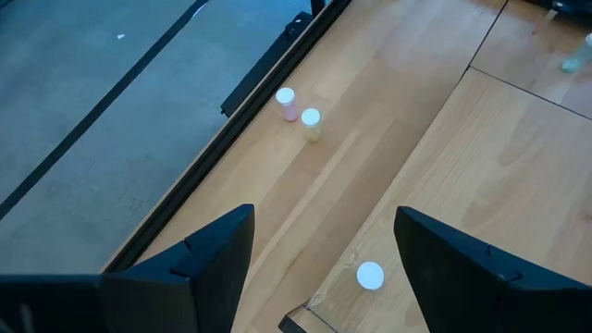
**Question:** In the image, to point at the white-capped bottle located at <371, 276>, up or down for the end effector?
**Answer:** down

**Question:** The white-capped bottle located at <371, 276>, relative to the gripper: left side or right side?
**Answer:** right

**Question:** Left/right offset of the pink bottle located at <288, 103> with respect to the end effector? (in m) Digits only. Use signs: + is left.
**Answer:** 0.027

**Question:** What's the straight-line gap from fingertip to the yellowish bottle located at <311, 124>? (in m) Digits only.
**Answer:** 0.319

**Question:** The white-capped bottle located at <371, 276>: still ahead of the fingertips after they advance 0.1 m in the direction they face? Return a boolean.
**Answer:** True

**Question:** Give me the depth of the pink bottle located at <288, 103>. (in m) Digits only.
**Answer:** 0.438

